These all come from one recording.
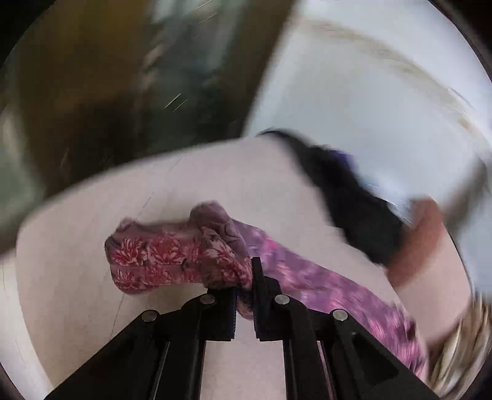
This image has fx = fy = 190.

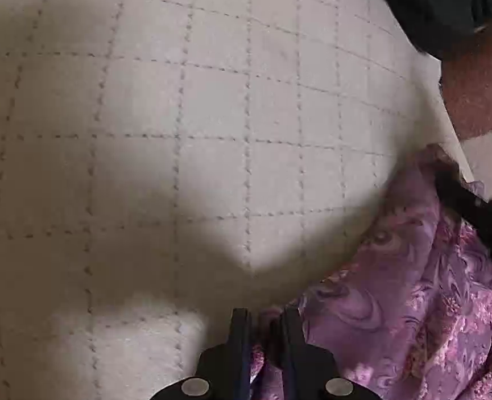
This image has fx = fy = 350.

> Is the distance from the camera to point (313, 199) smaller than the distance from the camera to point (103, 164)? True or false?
False.
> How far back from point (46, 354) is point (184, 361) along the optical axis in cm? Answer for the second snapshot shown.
3.1 centimeters.
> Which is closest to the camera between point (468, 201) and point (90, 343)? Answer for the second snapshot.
Point (90, 343).
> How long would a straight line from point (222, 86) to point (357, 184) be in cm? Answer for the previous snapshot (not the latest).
69.7 centimeters.
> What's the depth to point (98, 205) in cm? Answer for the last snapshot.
12.2 centimeters.
